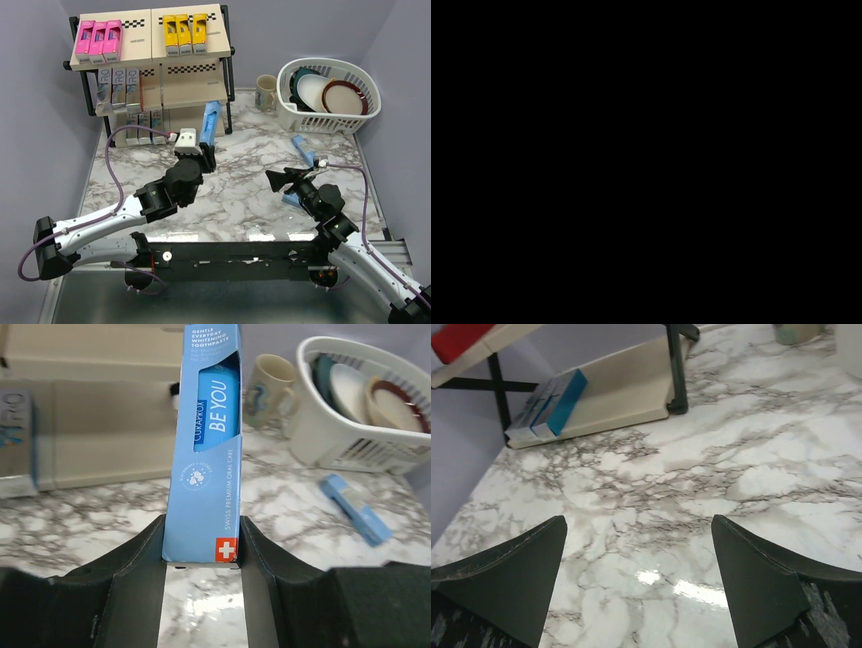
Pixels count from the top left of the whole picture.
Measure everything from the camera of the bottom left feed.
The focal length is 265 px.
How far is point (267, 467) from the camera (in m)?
0.578
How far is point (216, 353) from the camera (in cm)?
16.3
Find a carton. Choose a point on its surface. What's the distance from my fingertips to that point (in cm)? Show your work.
Where the fingertips would meet: pixel (205, 522), depth ≈ 14.9 cm
Carton: pixel (205, 459), depth ≈ 13.6 cm
Forward = object depth - fingertip depth = 13.6 - 14.9 = -1.3 cm
Right of the fingertips ≈ 0.0 cm
Down from the fingertips ≈ -3.4 cm
Distance = √(forward² + right² + down²) = √((-1.3)² + 0.0² + (-3.4)²) = 3.6 cm
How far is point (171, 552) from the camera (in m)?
0.124
